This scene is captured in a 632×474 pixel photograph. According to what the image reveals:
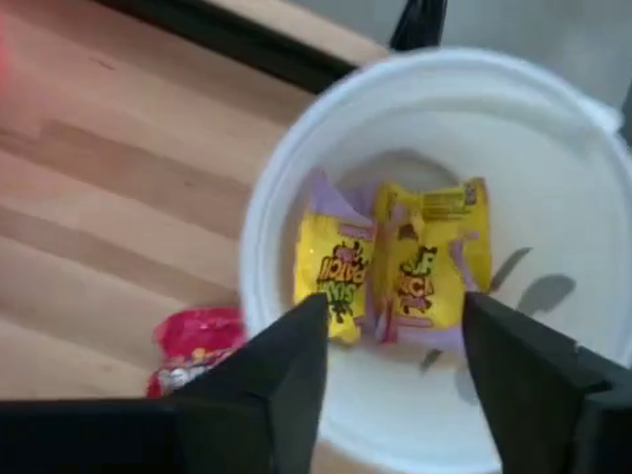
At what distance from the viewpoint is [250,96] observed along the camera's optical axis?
0.834 ft

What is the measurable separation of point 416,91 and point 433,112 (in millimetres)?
28

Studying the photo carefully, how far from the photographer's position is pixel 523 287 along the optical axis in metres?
0.21

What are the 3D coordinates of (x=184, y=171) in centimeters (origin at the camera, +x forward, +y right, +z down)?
(25.4, -7.4, -3.8)

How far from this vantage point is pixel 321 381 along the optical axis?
0.306ft

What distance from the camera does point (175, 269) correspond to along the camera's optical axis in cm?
25.5

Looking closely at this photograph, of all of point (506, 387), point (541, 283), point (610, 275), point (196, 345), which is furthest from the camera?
point (196, 345)

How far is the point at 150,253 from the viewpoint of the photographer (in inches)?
10.03

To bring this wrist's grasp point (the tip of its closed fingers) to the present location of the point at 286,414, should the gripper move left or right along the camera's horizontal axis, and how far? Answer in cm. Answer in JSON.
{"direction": "left", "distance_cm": 2.7}

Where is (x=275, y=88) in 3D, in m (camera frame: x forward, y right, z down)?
(0.254, -0.023, -0.087)

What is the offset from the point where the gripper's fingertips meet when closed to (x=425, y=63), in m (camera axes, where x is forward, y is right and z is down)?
(0.037, 0.016, -0.078)

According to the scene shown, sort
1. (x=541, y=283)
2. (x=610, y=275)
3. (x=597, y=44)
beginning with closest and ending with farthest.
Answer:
(x=610, y=275) < (x=541, y=283) < (x=597, y=44)

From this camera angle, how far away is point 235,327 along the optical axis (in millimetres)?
246

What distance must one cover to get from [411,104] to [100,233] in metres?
0.19

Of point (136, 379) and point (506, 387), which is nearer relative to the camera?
point (506, 387)

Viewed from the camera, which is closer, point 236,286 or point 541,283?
point 541,283

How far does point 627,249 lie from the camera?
0.15 m

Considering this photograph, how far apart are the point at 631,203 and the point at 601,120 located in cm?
3.2

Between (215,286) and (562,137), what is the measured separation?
0.639 ft

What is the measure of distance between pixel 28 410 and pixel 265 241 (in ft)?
0.36

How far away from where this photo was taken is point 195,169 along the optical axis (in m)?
0.25

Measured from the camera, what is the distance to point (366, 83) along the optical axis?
0.14 meters

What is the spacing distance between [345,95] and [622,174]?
10.4 cm

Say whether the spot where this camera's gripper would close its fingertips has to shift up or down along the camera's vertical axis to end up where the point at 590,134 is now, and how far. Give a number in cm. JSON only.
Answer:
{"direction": "up", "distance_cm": 5.6}

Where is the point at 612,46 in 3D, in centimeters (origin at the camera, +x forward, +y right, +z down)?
(110.6, 83.1, -53.5)

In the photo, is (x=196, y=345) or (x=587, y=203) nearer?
(x=587, y=203)

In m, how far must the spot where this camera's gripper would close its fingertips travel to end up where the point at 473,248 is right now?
0.10
